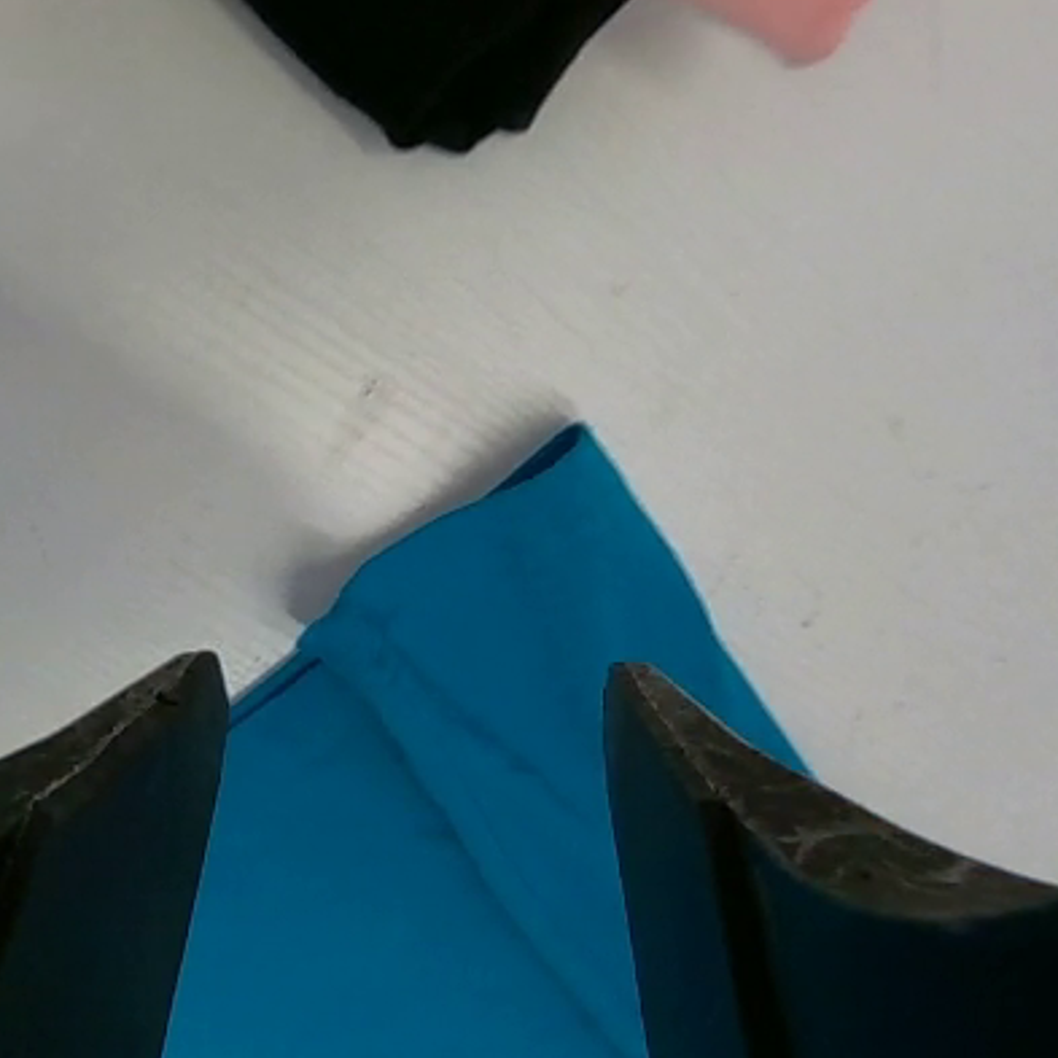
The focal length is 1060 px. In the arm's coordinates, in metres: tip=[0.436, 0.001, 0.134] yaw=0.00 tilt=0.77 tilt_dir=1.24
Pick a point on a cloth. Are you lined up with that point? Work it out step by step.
Cloth: at (429, 22)
Going straight down, the gripper lands at: (287, 560)
Error right in the picture ~ 0.027 m
Error up in the picture ~ 0.116 m
Picture right, in the arm's axes = (cos(yaw), sin(yaw)) = (cos(0.00), sin(0.00)) = (1.000, 0.000)
Picture up, in the arm's axes = (-sin(yaw), cos(yaw)) = (0.000, 1.000)
Move = error right * picture right + error up * picture up = 0.027 * (1.000, 0.000) + 0.116 * (0.000, 1.000) = (0.027, 0.116) m
Target = tip + move = (0.436, 0.001) + (0.027, 0.116) = (0.463, 0.117) m
Length of the move = sqrt(0.027**2 + 0.116**2) = 0.119 m
Lined up (within 0.02 m)? 0.119 >= 0.02, so no
